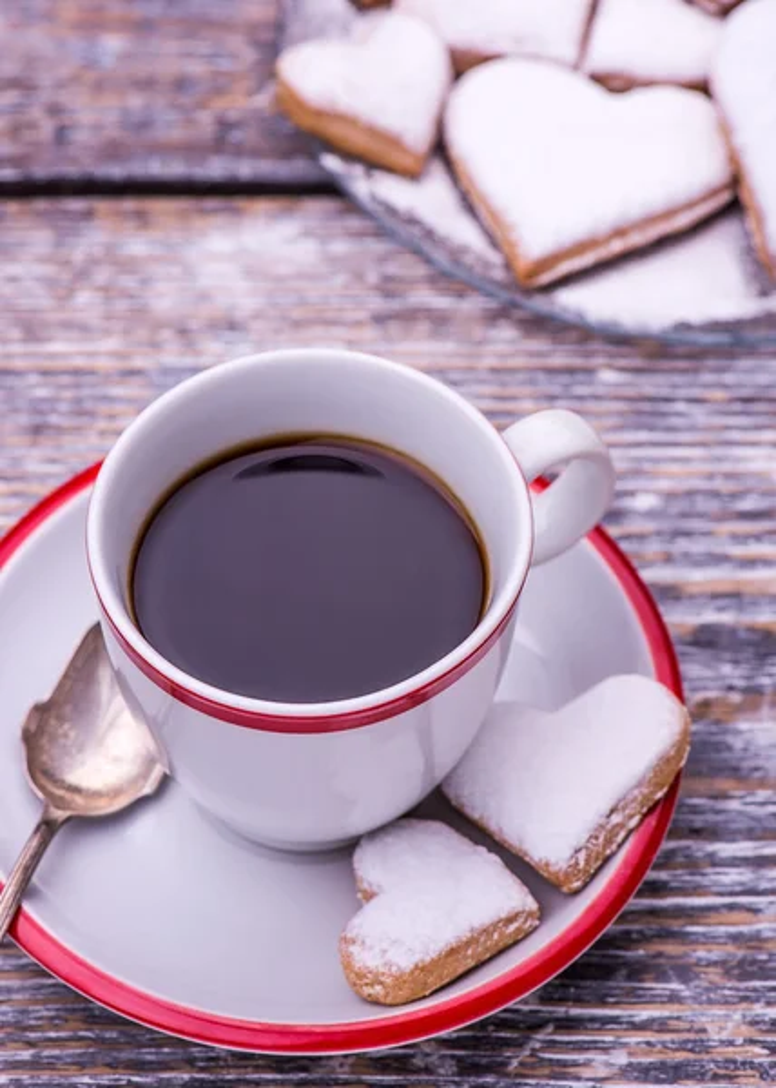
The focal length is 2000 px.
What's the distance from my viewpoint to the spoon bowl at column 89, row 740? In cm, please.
38 cm
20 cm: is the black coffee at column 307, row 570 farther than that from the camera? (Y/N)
Y
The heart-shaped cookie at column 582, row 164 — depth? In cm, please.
49 cm
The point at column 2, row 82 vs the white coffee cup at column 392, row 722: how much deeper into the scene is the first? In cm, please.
20 cm
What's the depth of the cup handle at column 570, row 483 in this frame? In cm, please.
37 cm
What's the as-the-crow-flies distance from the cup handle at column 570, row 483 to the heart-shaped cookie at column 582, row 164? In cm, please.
15 cm
